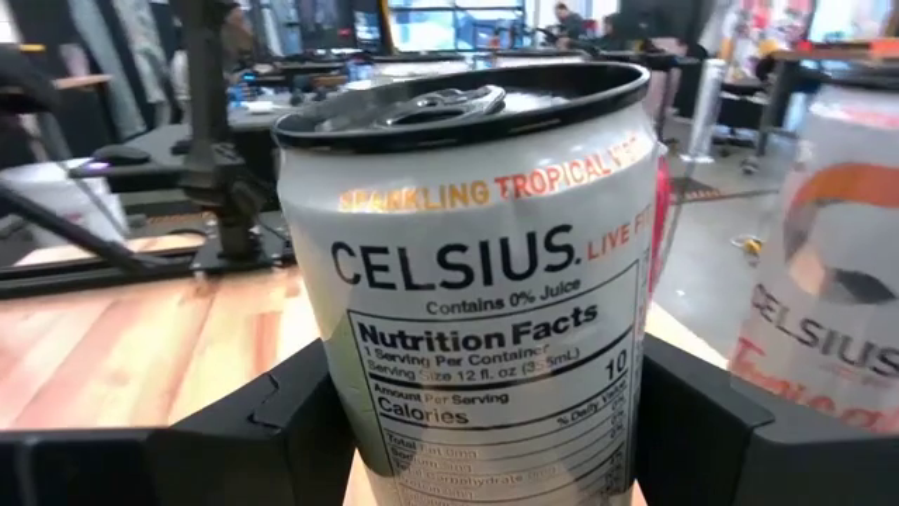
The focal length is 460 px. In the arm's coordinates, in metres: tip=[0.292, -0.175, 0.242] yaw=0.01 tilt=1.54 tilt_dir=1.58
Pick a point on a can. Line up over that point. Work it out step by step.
Can: pixel (467, 184)
Spot straight below the gripper: (488, 333)
Gap right in the picture ~ -0.008 m
Gap up in the picture ~ -0.041 m (measured in the arm's xy plane; from this camera angle, the point appears above the landing spot)
Picture right, in the arm's axes = (cos(yaw), sin(yaw)) = (cos(0.01), sin(0.01)) = (1.000, 0.010)
Picture up, in the arm's axes = (-sin(yaw), cos(yaw)) = (-0.010, 1.000)
Move = gap right * picture right + gap up * picture up = -0.008 * (1.000, 0.010) + (-0.041) * (-0.010, 1.000) = (-0.008, -0.041) m
New position = tip + move = (0.292, -0.175) + (-0.008, -0.041) = (0.284, -0.216) m
Length of the move = sqrt((-0.008)**2 + (-0.041)**2) = 0.042 m
Lined up already (within 0.02 m)? 0.042 >= 0.02, so no
